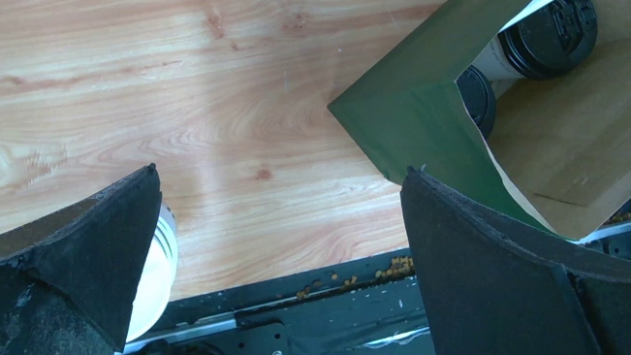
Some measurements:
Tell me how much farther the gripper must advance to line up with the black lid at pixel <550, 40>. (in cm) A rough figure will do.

Something like 20 centimetres.

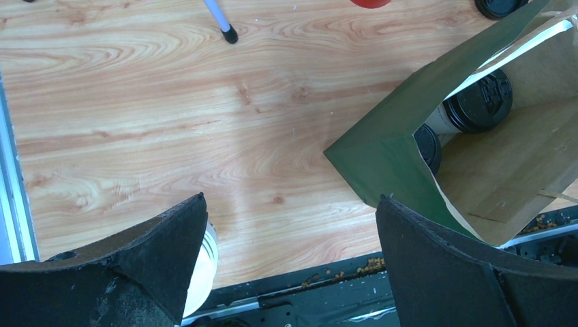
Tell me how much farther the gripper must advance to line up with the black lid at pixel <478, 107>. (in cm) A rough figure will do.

Something like 19 centimetres.

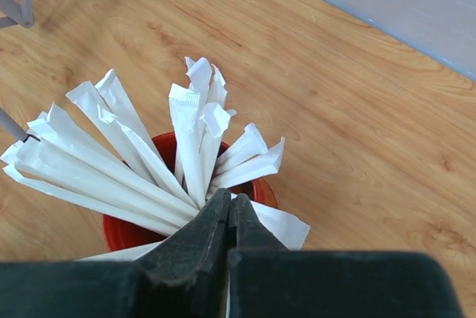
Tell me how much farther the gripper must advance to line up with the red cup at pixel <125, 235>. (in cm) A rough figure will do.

Something like 3 centimetres.

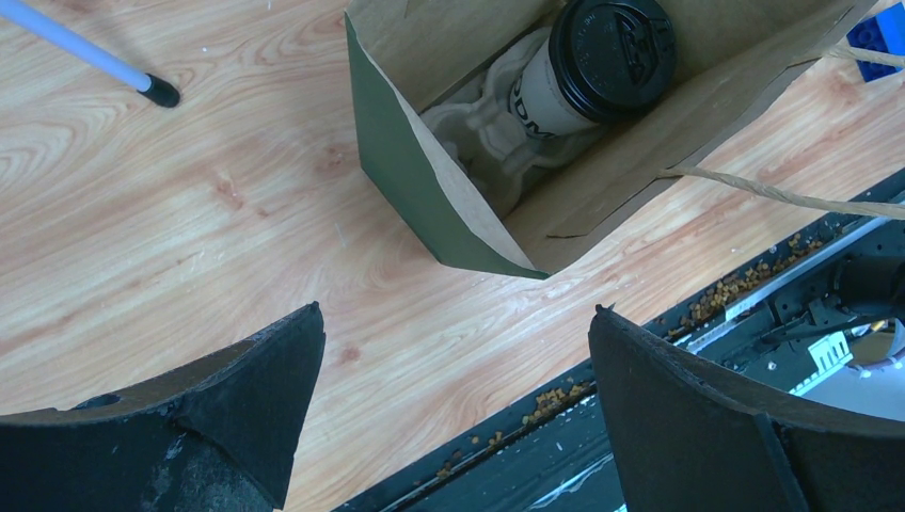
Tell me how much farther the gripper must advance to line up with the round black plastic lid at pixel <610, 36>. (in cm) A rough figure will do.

Something like 22 centimetres.

